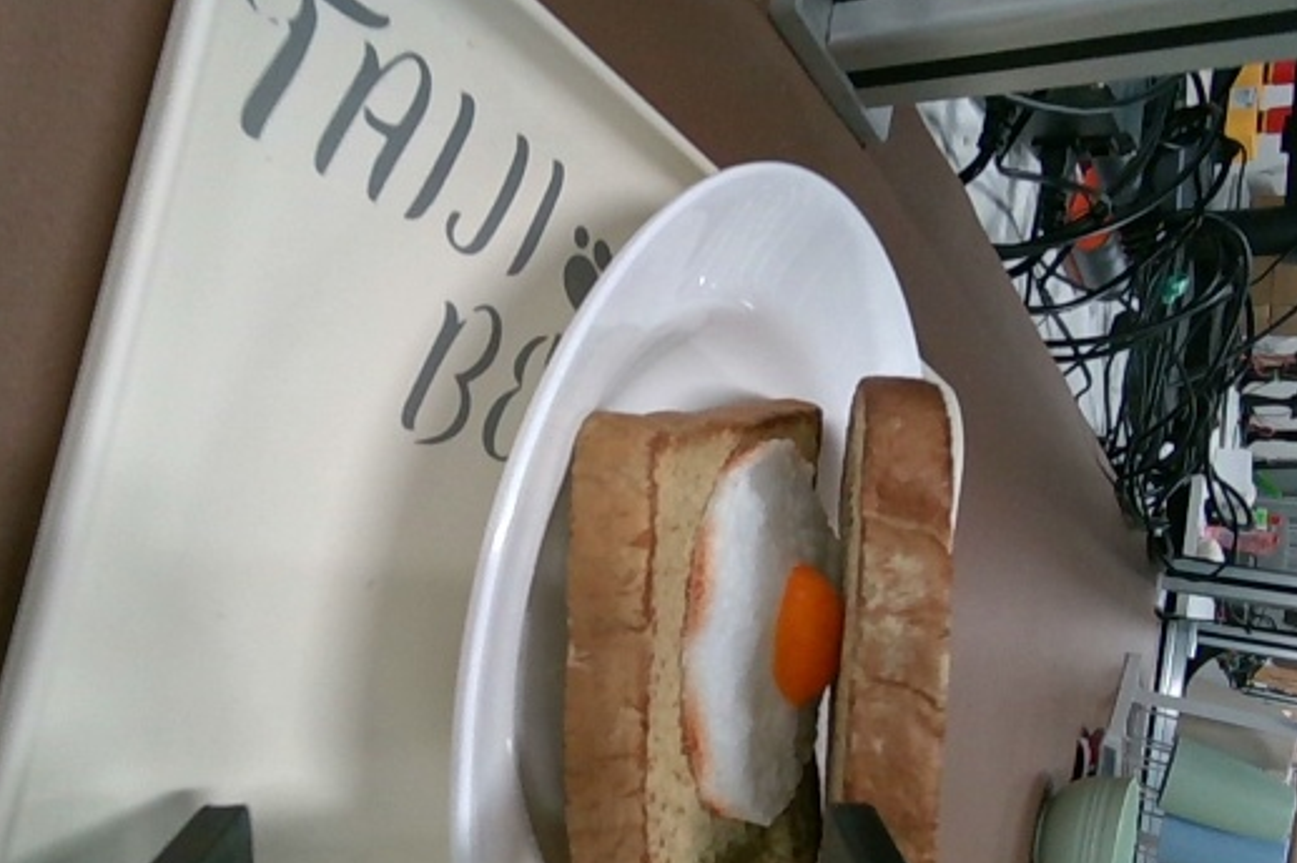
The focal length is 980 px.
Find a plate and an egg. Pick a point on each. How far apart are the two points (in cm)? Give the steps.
Plate: at (758, 289), depth ~ 25.0 cm
Egg: at (763, 528), depth ~ 22.0 cm
Offset in the image plane ~ 5.9 cm
Depth offset = 25.0 - 22.0 = 3.0 cm
Distance = sqrt(offset in the image plane**2 + depth offset**2) = sqrt(5.9**2 + 3.0**2) = 6.6 cm
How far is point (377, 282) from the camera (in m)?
0.17
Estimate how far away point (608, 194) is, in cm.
22.3
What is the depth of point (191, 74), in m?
0.13
